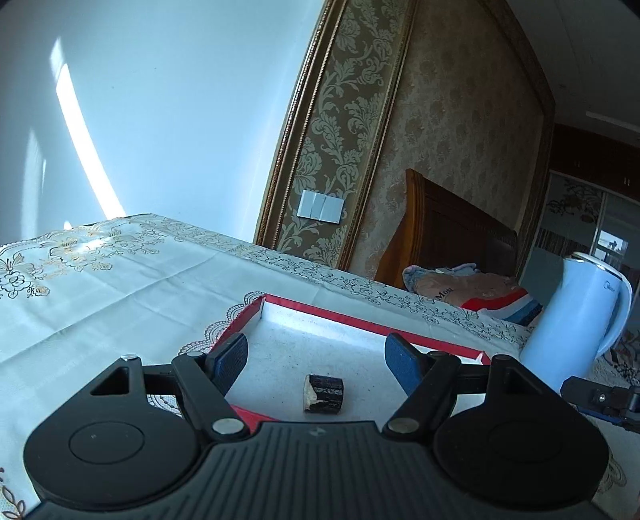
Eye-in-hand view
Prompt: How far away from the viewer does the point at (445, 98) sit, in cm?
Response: about 122.8 centimetres

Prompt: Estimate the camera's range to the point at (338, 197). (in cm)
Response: about 103.2 centimetres

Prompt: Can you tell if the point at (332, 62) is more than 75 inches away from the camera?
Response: no

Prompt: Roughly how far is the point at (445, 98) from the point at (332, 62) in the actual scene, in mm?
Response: about 743 millimetres

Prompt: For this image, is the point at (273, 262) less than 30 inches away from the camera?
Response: yes

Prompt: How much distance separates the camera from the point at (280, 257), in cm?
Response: about 64.0 centimetres

